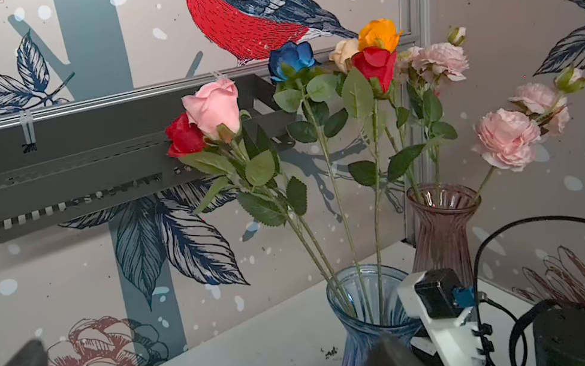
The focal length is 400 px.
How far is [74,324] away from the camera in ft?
1.951

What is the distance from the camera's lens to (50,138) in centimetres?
46.1

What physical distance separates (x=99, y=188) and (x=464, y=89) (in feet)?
2.278

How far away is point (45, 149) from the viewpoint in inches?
18.20

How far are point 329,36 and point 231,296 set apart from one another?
0.486 metres

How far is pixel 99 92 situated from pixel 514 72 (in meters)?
0.679

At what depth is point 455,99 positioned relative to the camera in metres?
0.855

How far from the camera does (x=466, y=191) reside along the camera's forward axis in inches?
27.35

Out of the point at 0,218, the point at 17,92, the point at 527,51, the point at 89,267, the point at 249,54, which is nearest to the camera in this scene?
the point at 0,218

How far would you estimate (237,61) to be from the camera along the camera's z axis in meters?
0.665

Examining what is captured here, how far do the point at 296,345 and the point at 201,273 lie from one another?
190 millimetres

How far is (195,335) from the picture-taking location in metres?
0.734

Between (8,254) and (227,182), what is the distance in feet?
1.156

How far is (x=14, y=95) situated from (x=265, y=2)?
0.424m

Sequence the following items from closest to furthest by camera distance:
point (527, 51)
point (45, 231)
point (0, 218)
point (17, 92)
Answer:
point (0, 218)
point (17, 92)
point (45, 231)
point (527, 51)

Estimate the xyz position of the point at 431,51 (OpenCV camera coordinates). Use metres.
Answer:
(0.217, -0.202, 0.695)

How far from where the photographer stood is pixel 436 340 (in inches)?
15.84

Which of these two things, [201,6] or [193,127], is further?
[201,6]

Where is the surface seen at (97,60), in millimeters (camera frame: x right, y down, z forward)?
(-280, -163, 525)

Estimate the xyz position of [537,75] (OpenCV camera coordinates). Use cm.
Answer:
(37.8, -16.6, 72.7)

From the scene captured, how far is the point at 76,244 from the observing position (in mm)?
571

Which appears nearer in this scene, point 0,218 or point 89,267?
point 0,218
